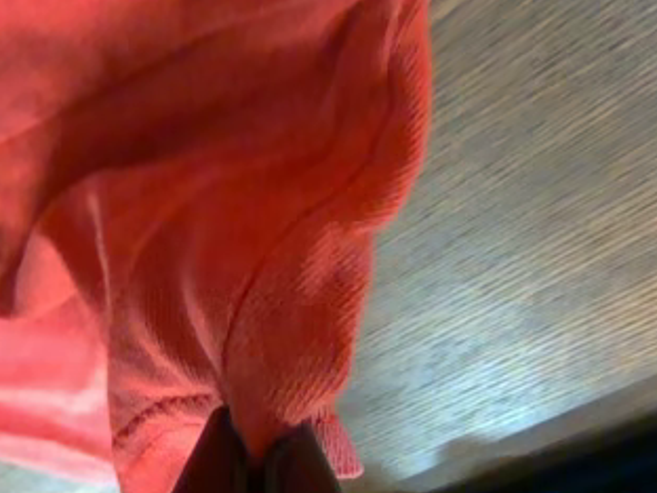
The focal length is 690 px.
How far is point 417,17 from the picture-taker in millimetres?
117

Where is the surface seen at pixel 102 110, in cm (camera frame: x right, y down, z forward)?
(-4.6, -2.7, 13.3)

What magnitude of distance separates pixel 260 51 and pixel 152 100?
0.024m

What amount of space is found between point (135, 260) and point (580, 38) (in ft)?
0.305

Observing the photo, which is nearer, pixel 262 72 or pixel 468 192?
pixel 262 72

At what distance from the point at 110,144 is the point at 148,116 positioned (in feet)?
0.036

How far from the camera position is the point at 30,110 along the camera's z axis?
0.133 meters

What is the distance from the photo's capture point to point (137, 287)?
5.20 inches

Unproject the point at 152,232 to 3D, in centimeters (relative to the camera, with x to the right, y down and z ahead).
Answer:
(-3.5, -0.3, 13.3)

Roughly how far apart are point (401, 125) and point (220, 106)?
35 millimetres

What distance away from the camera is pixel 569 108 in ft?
0.445

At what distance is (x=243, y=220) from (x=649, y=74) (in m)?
0.080

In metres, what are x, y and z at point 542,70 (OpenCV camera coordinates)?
(0.040, -0.033, 0.130)

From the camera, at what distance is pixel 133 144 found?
0.136 meters

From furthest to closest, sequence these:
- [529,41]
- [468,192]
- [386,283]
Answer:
[386,283]
[468,192]
[529,41]

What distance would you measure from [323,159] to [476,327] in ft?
0.256

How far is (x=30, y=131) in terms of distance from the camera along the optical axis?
0.450 ft

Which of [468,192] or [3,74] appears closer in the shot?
[3,74]

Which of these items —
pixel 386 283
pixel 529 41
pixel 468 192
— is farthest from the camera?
pixel 386 283

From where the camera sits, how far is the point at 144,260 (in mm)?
132

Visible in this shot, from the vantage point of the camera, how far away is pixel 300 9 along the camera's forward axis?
11.7 cm

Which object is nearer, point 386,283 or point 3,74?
point 3,74

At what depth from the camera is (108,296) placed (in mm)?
144
